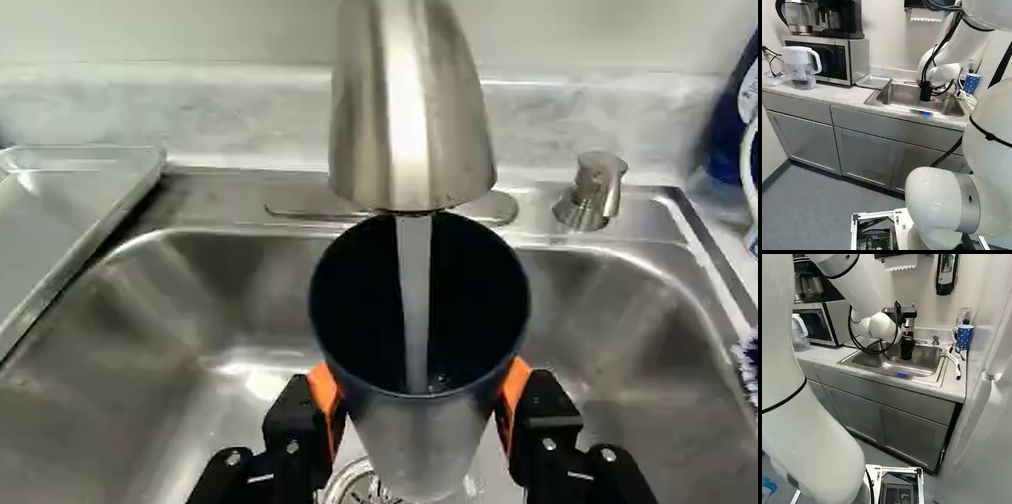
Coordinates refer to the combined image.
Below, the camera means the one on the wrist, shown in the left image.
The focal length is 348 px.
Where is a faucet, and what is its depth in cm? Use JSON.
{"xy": [412, 91], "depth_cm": 9.2}
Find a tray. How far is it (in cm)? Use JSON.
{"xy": [23, 238], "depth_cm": 32.6}
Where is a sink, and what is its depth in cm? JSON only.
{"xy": [157, 412], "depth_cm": 37.2}
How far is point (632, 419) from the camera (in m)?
0.334
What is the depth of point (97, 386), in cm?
30.5
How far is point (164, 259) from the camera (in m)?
0.346
